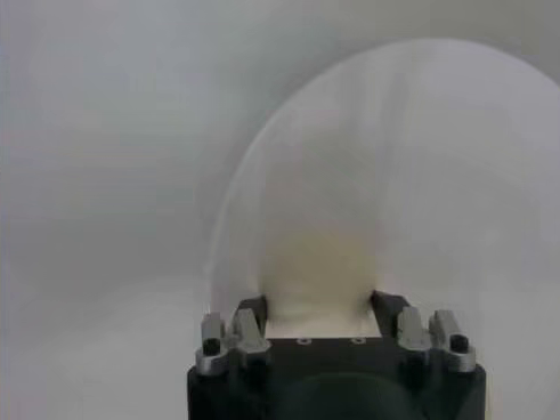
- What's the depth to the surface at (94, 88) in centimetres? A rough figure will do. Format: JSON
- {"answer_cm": 23}
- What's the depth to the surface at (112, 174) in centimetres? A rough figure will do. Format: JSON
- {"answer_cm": 23}
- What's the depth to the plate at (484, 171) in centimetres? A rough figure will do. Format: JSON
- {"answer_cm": 26}
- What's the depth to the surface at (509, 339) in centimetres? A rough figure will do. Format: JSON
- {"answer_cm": 27}
